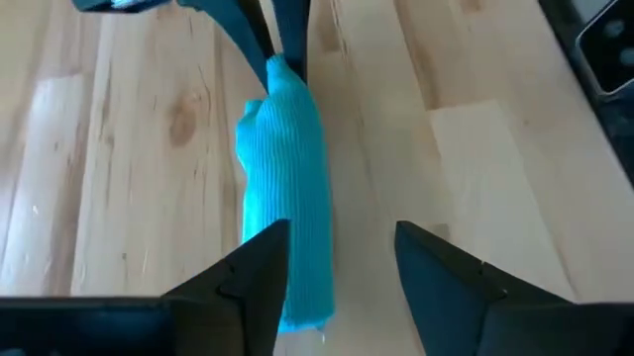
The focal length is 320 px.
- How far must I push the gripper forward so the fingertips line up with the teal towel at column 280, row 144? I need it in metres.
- 0.041 m
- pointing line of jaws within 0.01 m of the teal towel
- No
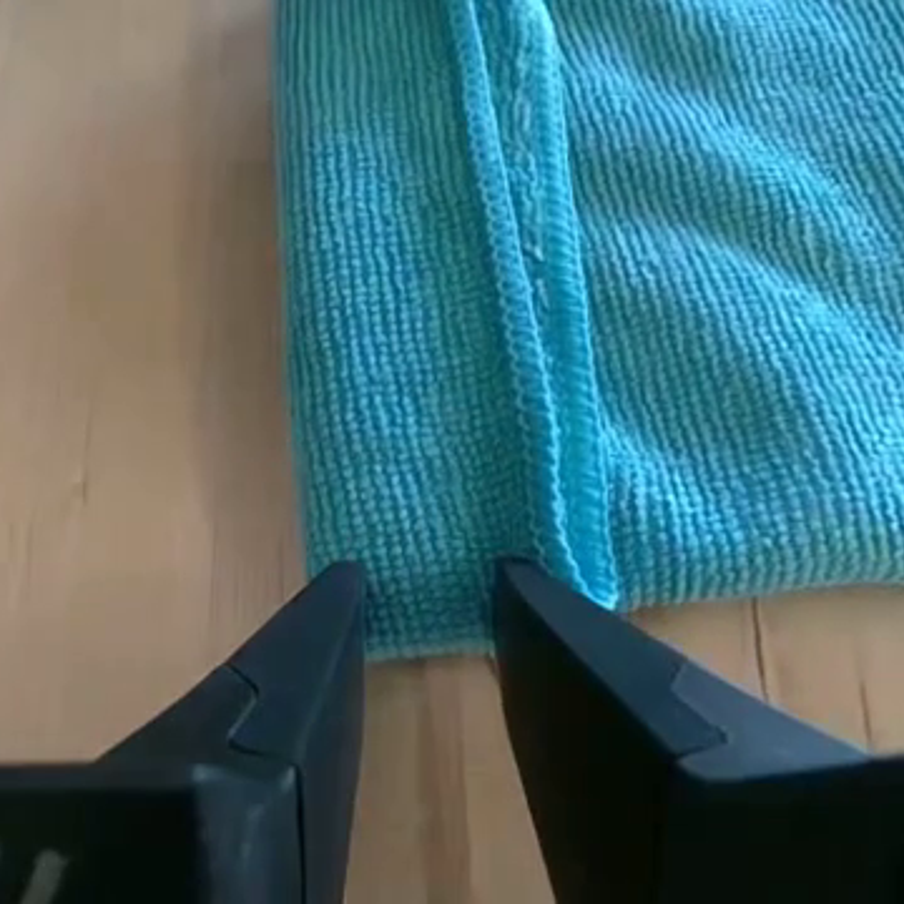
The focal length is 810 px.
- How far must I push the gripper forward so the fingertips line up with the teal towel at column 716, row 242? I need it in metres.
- 0.036 m
